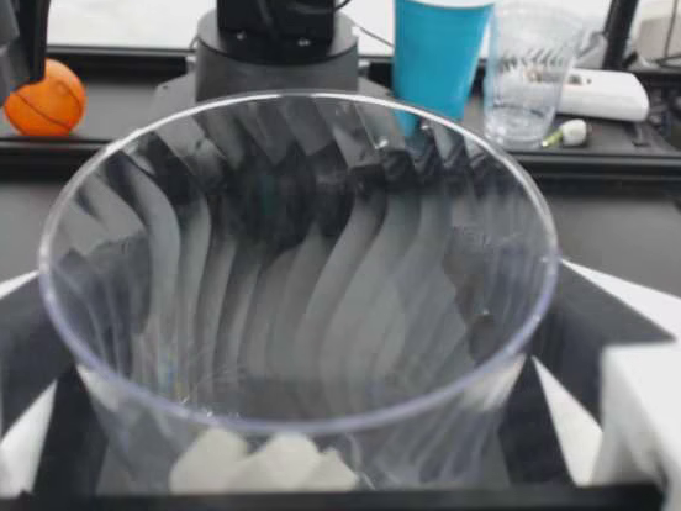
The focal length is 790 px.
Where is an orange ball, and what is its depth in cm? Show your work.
Position in the image: (46, 98)
Opposite edges: (20, 133), (77, 77)
Span in the image = sqrt((77 - 20)^2 + (133 - 77)^2) = 80 px
True span: about 6.2 cm
Depth = focal length * true span / span in the image = 790 * 6.2 / 80 = 61.2 cm
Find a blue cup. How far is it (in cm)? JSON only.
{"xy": [439, 36], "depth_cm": 62.1}
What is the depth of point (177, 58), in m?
0.728
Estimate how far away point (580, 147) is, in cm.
66.2
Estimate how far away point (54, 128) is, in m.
0.610
